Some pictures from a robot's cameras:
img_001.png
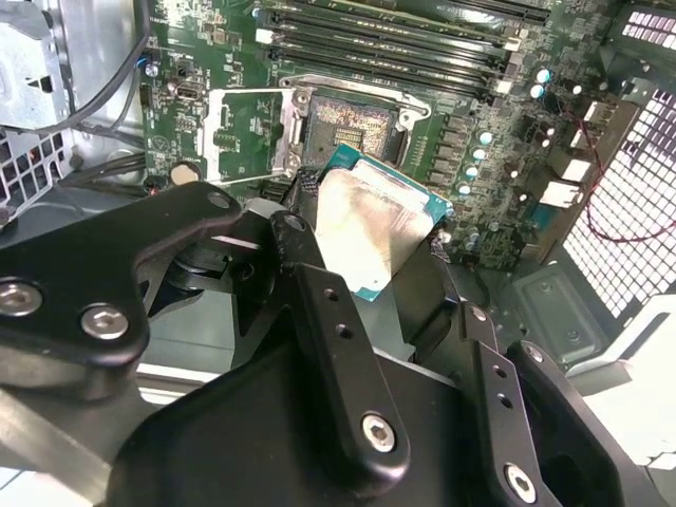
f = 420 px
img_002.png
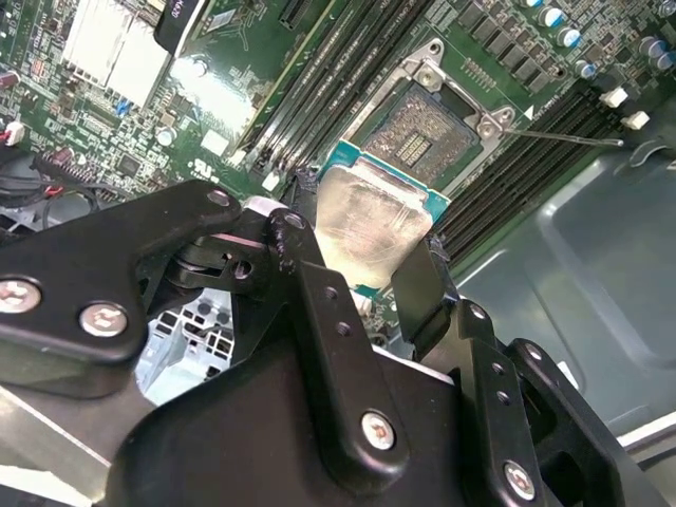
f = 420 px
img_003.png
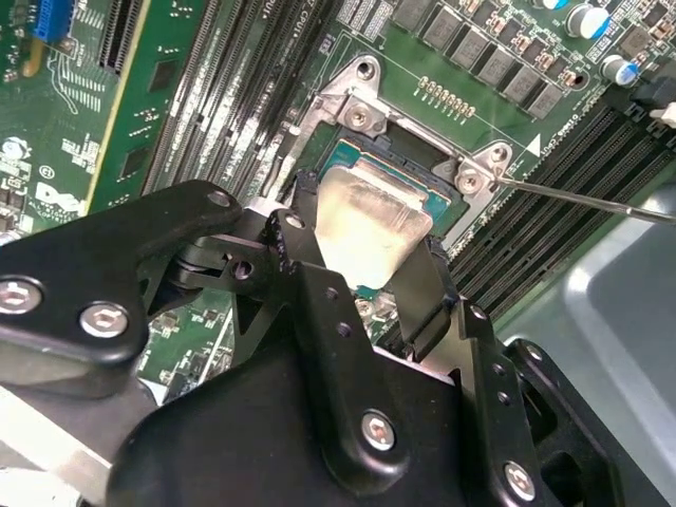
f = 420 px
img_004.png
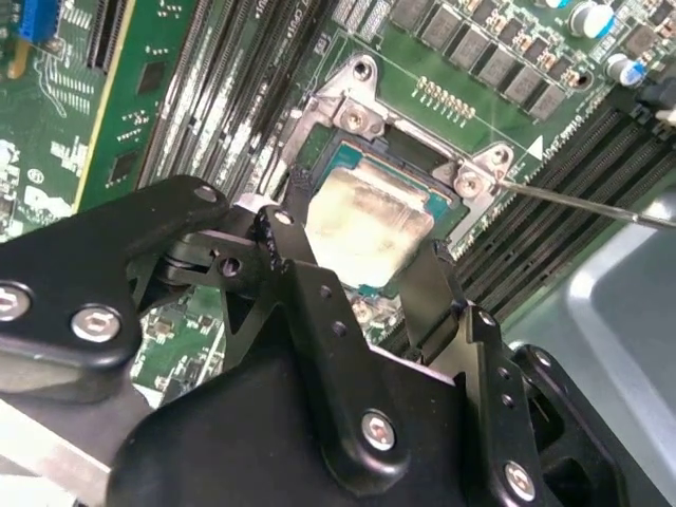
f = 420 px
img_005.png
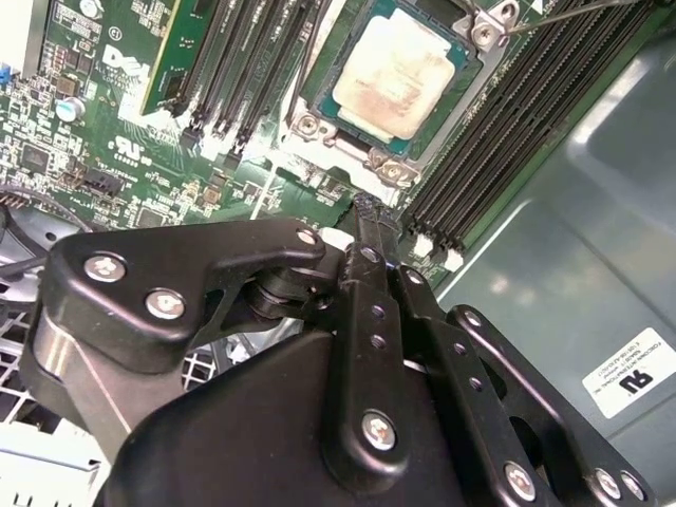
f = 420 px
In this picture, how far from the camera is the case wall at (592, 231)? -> 6.8 inches
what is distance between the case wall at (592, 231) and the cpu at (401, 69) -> 4.1 inches
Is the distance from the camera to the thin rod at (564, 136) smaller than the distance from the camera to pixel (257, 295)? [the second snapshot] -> no
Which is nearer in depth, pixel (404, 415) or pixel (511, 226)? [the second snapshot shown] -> pixel (404, 415)
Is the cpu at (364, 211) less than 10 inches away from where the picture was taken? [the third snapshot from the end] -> yes
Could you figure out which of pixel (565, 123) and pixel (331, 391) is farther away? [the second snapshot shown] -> pixel (565, 123)
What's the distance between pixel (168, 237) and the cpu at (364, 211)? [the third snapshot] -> 2.9 inches
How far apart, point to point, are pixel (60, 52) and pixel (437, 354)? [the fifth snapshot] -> 7.6 inches
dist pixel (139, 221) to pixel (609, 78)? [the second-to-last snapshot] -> 5.5 inches
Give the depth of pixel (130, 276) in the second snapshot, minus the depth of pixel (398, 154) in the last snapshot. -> -5.2 inches
